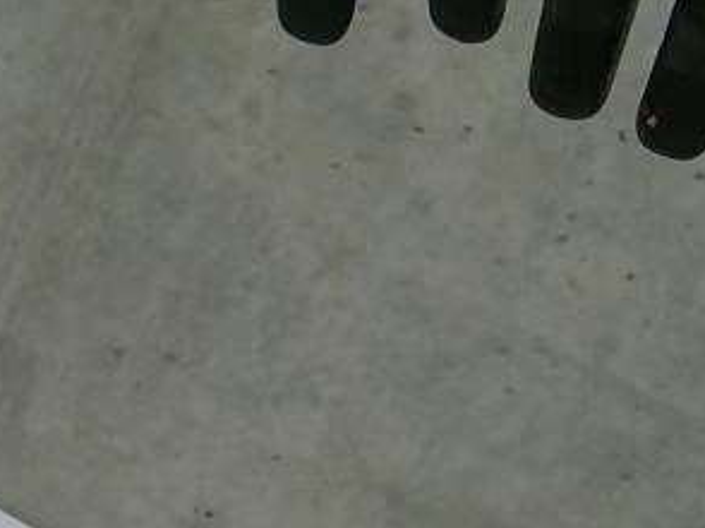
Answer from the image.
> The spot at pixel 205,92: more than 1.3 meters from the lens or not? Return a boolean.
false
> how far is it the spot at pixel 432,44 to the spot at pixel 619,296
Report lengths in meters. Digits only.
0.209
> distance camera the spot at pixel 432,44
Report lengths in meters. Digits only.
0.655
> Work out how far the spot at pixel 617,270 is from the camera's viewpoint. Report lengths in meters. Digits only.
0.647
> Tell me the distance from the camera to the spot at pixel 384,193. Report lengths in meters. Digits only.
0.662
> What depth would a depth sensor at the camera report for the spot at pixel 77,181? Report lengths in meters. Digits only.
0.683
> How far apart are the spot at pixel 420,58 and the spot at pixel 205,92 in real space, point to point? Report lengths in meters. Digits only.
0.150
